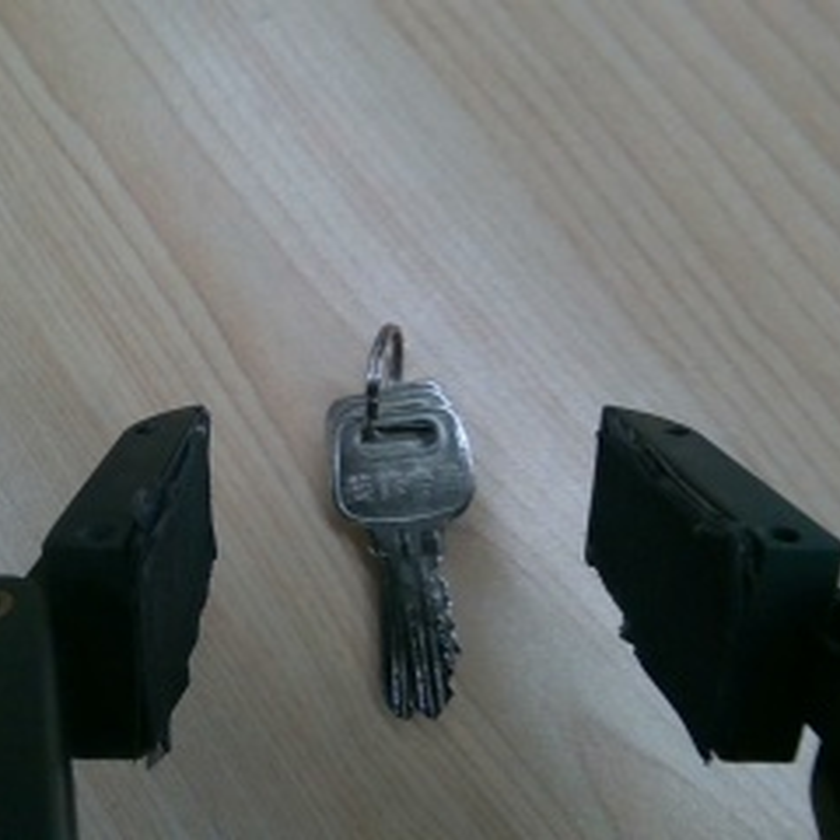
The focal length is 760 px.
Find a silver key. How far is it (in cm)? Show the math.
Pixel: (397, 439)
Edge pixels: (393, 326), (417, 707)
Size in pixels = sqrt((417 - 393)^2 + (707 - 326)^2) = 382 px
Physical size: about 6.9 cm
Depth = focal length * physical size / size in pixels = 760 * 6.9 / 382 = 13.7 cm
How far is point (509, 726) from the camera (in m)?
0.134
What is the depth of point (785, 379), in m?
0.146
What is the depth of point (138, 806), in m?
0.131
